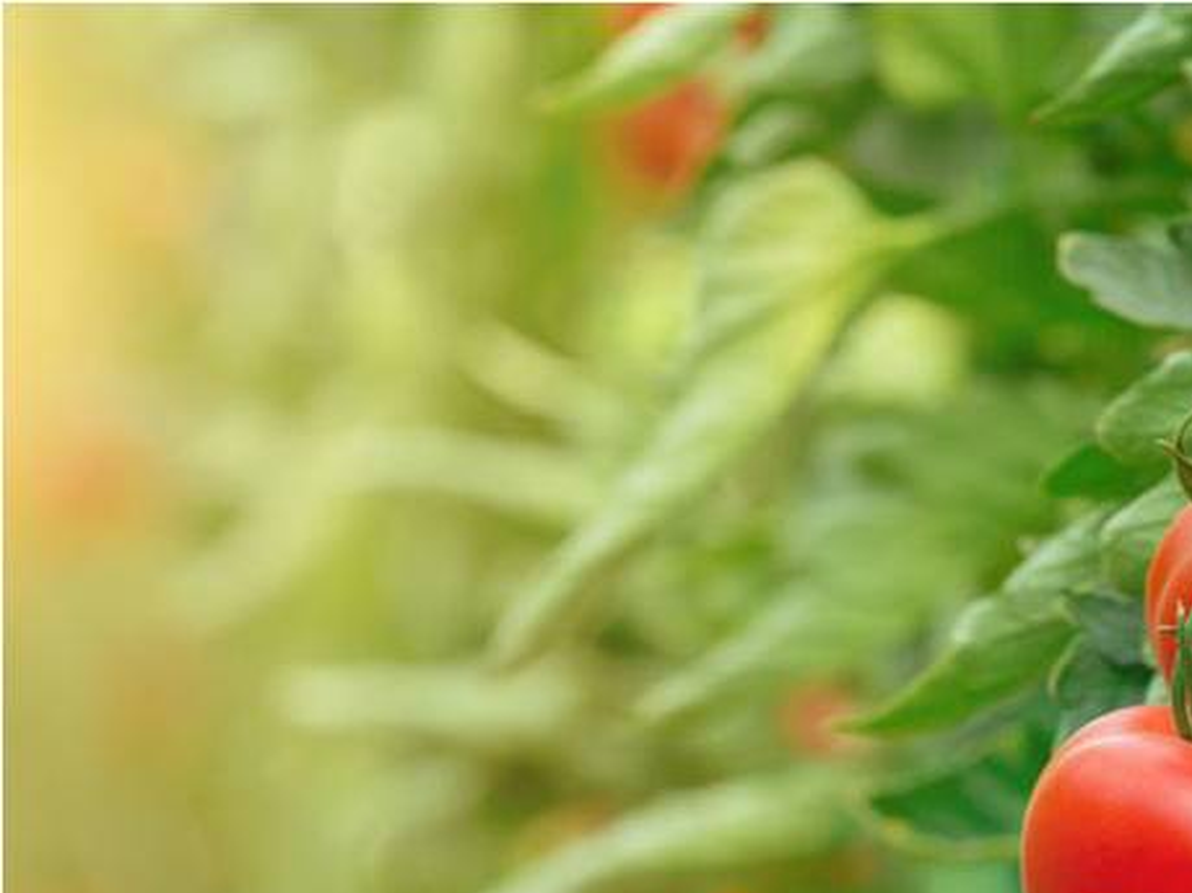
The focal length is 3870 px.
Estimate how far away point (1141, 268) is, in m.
0.890
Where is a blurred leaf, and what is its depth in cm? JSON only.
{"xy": [725, 369], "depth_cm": 120.2}
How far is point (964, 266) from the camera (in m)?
1.288
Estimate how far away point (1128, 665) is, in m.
0.875
